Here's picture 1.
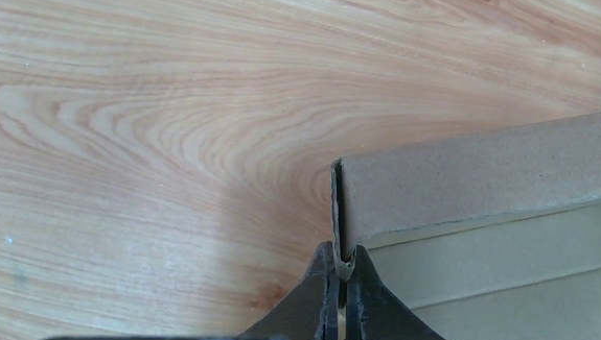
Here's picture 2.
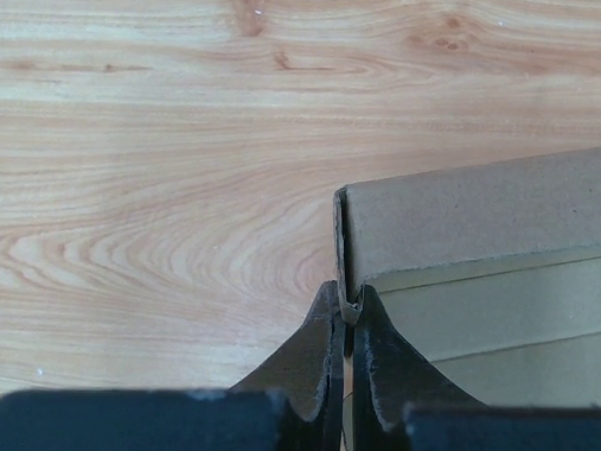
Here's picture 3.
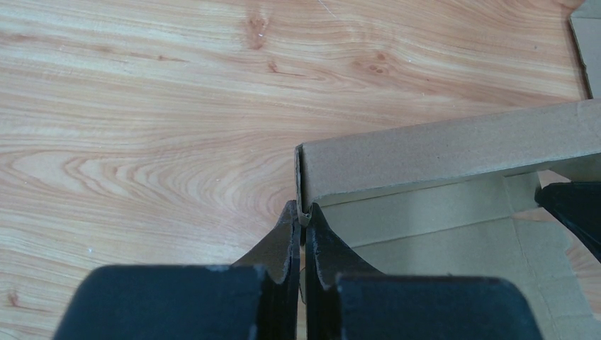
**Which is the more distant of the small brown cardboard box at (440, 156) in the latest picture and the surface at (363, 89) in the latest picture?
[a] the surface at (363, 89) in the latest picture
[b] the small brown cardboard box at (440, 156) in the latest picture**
a

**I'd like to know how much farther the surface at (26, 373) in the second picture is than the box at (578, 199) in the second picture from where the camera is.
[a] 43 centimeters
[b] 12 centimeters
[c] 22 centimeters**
b

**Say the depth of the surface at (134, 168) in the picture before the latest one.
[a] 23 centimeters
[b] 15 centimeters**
a

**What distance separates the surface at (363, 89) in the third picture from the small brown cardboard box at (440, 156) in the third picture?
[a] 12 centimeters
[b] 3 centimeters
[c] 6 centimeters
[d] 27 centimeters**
a

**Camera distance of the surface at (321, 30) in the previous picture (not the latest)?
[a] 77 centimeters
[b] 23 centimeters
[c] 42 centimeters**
b

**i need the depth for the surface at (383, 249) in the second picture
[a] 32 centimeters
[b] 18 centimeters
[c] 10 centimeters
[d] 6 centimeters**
c

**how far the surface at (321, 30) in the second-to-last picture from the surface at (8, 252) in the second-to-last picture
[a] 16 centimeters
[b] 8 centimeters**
a

